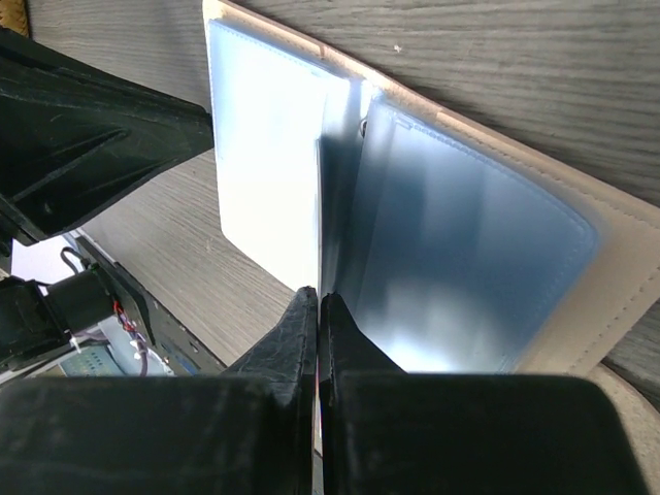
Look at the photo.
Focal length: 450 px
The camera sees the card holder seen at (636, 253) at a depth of 0.09 m.
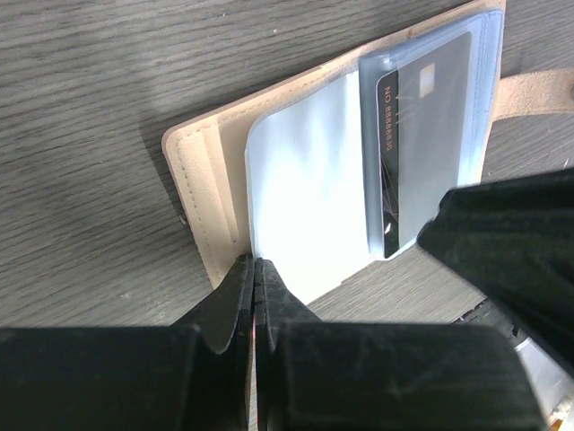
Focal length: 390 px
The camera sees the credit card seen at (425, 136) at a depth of 0.17 m.
